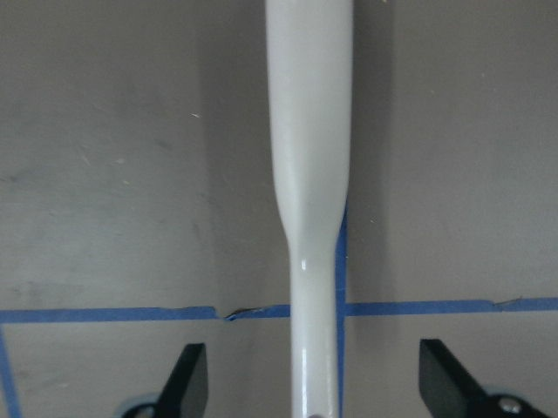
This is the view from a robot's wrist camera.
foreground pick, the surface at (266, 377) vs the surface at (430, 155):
the surface at (430, 155)
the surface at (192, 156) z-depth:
9.8 in
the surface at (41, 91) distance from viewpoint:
9.3 in
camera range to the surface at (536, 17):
9.1 in
